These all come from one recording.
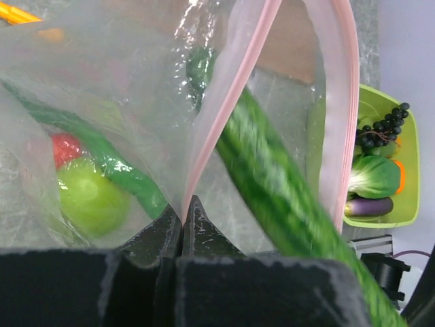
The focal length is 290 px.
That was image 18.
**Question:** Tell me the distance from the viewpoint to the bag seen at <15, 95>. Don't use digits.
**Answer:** thirty centimetres

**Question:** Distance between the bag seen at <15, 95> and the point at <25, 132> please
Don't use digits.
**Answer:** four centimetres

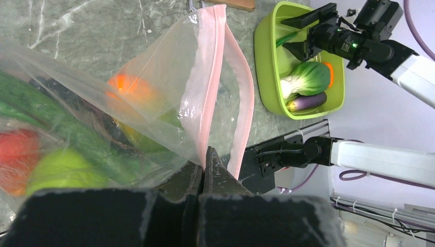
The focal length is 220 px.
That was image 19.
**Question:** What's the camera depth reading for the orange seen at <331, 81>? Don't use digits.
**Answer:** seventy centimetres

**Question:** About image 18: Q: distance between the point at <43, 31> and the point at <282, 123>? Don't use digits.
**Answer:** forty-one centimetres

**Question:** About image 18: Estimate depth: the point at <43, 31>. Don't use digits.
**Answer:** thirty-three centimetres

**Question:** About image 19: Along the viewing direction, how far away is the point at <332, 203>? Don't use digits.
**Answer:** seventy-nine centimetres

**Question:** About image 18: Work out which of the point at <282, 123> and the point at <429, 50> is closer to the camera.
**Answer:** the point at <282, 123>

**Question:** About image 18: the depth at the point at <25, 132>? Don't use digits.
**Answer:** thirty centimetres

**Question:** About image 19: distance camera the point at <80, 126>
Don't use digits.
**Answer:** thirty-one centimetres

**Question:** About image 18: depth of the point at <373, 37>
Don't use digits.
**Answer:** eighty-one centimetres

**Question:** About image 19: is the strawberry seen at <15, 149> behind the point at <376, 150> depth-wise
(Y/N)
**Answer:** N

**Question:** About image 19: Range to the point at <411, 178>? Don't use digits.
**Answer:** thirty-eight centimetres

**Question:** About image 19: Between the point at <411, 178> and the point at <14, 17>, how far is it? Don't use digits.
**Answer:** sixty-four centimetres

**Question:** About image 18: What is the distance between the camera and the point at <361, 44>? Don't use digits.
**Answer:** seventy-seven centimetres

